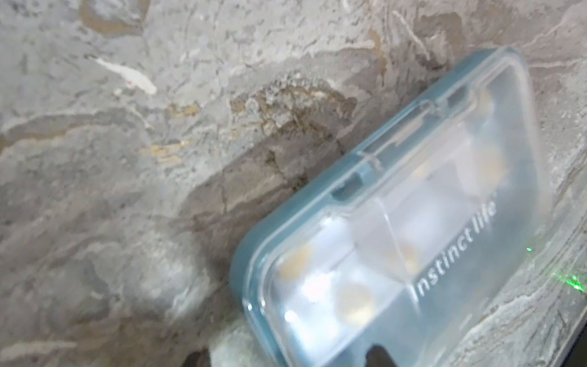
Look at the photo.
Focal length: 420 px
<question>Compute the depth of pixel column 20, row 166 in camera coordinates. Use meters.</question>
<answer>0.078 m</answer>
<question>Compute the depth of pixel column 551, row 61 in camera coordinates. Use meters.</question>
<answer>0.185 m</answer>
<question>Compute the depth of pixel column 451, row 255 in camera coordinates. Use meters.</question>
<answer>0.148 m</answer>
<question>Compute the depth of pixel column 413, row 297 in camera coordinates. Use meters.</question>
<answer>0.141 m</answer>
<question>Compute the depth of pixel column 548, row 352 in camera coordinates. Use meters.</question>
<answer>0.243 m</answer>
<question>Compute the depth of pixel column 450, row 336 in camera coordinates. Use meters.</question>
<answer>0.155 m</answer>
